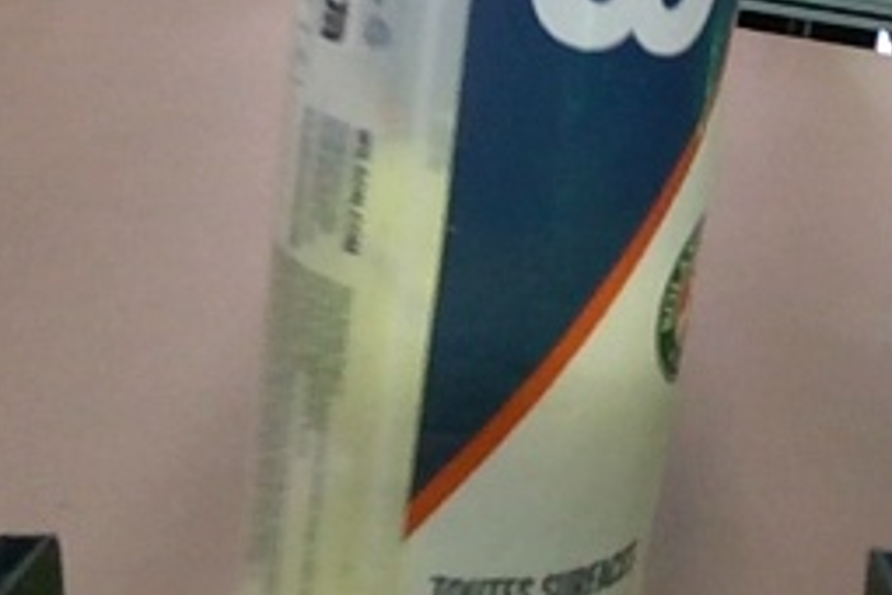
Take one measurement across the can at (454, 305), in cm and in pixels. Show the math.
Actual size ≈ 6.8 cm
Edges: (275, 277), (679, 342)
Size in the image = sqrt((679 - 275)^2 + (342 - 277)^2) = 409 px
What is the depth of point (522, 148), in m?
0.202
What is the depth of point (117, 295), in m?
0.488
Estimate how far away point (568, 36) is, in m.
0.198
